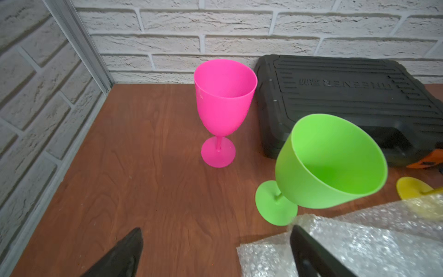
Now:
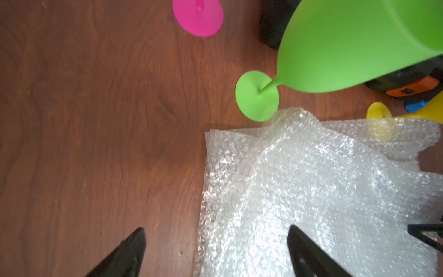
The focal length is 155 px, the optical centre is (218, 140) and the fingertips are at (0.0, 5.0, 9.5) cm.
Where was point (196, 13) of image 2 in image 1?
[216, 153]
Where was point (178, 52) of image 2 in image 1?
[207, 182]
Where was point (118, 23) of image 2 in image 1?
[169, 175]
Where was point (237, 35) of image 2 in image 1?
[248, 158]
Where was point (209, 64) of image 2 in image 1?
[231, 185]
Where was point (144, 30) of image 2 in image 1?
[184, 174]
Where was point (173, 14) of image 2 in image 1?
[202, 159]
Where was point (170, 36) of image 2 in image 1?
[201, 173]
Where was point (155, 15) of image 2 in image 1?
[191, 162]
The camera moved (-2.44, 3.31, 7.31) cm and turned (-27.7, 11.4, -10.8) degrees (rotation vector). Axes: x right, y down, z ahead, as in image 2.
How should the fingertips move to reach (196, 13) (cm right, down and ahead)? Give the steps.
Match in image 1: (216, 153)
Lens distortion: small, but non-square pixels can throw off triangulation
Depth by eye ≈ 21.8 cm
Right of the camera ≈ -3.2 cm
Down from the camera ≈ -16.8 cm
From the fingertips = (right, down, depth) - fingertips = (-3.2, -16.8, 21.8) - (0.0, 5.0, 9.5) = (-3.2, -21.8, 12.3) cm
Between the fingers? no
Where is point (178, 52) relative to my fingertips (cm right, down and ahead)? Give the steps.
Match in image 1: (207, 182)
Lens distortion: small, but non-square pixels can throw off triangulation
Depth by eye ≈ 20.8 cm
Right of the camera ≈ -5.5 cm
Down from the camera ≈ -11.2 cm
From the fingertips = (right, down, depth) - fingertips = (-5.5, -11.2, 20.8) - (0.0, 5.0, 9.5) = (-5.5, -16.2, 11.3) cm
Between the fingers? no
